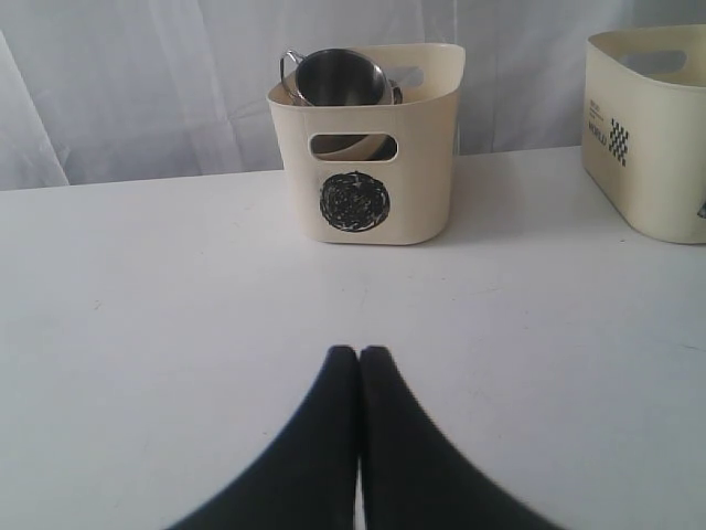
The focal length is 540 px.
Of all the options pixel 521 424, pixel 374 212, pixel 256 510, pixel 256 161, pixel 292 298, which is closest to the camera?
pixel 256 510

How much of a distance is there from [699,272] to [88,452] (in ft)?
1.555

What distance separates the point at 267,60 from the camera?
728 mm

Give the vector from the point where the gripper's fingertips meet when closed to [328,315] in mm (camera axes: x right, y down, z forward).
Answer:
(-20, 29, 323)

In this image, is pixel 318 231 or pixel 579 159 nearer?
pixel 318 231

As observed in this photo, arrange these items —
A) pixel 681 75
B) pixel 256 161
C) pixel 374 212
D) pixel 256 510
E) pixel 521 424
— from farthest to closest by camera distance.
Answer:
pixel 256 161 → pixel 681 75 → pixel 374 212 → pixel 521 424 → pixel 256 510

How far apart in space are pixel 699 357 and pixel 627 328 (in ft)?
0.155

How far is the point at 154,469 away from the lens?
325 millimetres

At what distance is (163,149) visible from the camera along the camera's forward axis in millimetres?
793

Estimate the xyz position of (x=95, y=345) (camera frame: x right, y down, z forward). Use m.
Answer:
(-0.203, 0.083, 0.435)

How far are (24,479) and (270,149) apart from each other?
0.545m

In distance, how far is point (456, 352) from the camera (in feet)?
1.278

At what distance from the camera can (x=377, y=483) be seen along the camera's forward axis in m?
0.070

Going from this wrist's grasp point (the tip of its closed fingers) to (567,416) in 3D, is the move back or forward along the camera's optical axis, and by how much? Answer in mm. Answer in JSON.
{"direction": "forward", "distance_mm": 213}

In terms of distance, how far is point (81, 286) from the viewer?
51.6 centimetres

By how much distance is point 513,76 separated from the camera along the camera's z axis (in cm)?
73.2

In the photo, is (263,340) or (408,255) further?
(408,255)

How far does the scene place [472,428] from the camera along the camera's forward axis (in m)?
0.330

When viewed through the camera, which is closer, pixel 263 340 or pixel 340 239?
pixel 263 340

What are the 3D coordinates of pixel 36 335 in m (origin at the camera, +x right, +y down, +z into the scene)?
(-0.260, 0.078, 0.454)

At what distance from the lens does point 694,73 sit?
60.9cm

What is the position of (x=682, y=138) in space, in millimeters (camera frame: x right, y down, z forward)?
(260, -80, 431)

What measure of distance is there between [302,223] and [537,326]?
24.5 cm

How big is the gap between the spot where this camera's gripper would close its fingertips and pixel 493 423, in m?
0.243

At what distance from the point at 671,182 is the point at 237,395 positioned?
0.385 meters

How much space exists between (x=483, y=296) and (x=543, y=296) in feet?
0.152

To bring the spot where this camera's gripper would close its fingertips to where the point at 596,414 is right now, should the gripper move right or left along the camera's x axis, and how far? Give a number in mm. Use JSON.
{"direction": "right", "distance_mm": 147}
